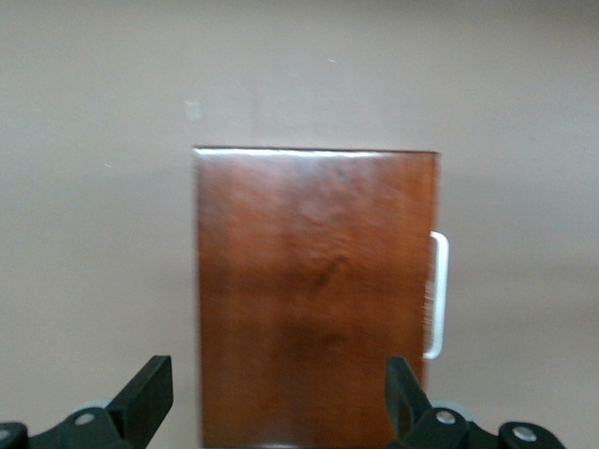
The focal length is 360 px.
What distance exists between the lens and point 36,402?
0.63m

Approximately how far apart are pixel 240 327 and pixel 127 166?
350mm

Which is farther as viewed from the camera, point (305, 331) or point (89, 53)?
point (89, 53)

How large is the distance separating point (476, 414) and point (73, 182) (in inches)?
31.27

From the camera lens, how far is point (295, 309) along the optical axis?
39.6 cm

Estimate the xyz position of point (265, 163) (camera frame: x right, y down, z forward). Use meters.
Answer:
(-0.039, -0.068, 0.377)

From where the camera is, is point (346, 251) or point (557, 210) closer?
point (346, 251)

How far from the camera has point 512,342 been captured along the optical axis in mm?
623

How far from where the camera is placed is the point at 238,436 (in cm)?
41.2

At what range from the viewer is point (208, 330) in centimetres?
39.8

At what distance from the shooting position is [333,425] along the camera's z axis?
1.353 feet

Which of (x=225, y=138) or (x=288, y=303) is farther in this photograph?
(x=225, y=138)

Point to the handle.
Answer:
[438,295]

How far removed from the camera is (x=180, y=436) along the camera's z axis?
63.7 cm

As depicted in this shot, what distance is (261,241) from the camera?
0.39 meters

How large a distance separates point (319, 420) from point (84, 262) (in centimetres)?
45.5

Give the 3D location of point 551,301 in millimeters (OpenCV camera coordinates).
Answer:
(426, 125, 614)

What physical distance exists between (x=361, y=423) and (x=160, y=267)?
1.284ft
